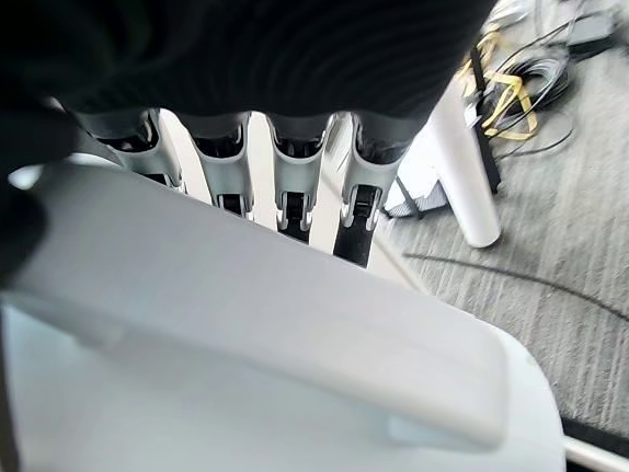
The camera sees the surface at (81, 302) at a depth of 0.059 meters.
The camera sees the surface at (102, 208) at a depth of 0.063 meters.
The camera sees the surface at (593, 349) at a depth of 0.593 meters.
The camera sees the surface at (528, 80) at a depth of 1.022 meters.
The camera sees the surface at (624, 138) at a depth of 0.819 meters.
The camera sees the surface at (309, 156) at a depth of 0.093 meters.
